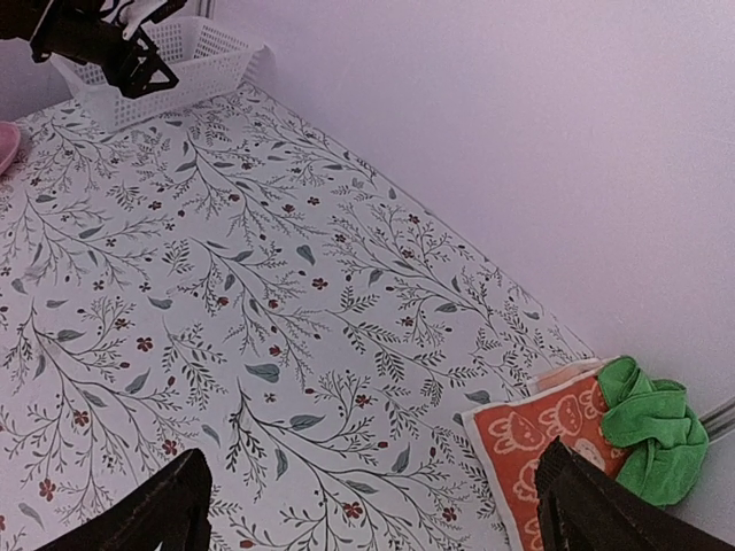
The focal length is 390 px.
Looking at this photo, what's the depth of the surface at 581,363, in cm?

46.3 cm

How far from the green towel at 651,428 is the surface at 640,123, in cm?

35.1 cm

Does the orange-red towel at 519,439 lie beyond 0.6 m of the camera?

nope

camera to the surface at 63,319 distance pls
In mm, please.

311 mm

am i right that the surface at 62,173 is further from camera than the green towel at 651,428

yep

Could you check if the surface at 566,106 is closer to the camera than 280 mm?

nope

